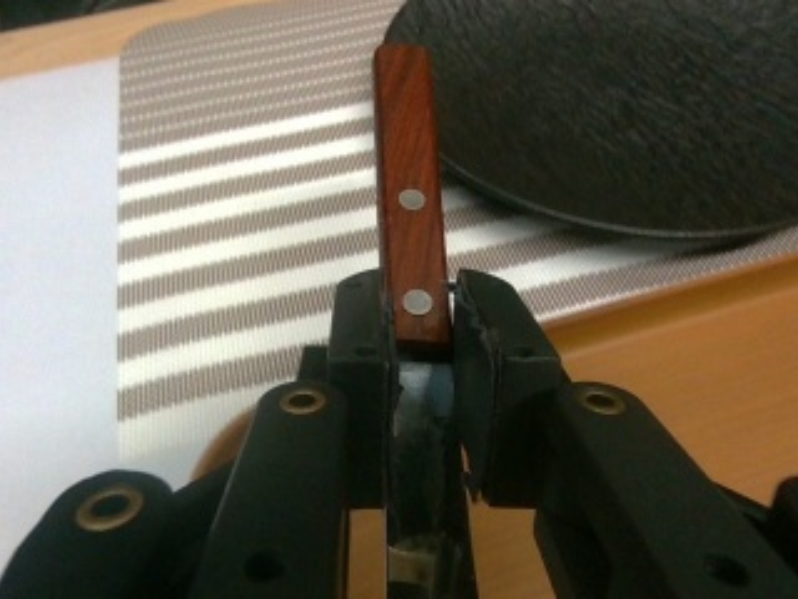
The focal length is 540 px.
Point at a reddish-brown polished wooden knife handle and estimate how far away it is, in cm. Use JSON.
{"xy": [407, 141], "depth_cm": 12.1}
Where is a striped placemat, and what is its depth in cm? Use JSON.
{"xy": [250, 175], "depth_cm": 23.7}
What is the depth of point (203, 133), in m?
0.257
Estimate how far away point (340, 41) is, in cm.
29.4
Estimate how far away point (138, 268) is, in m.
0.212
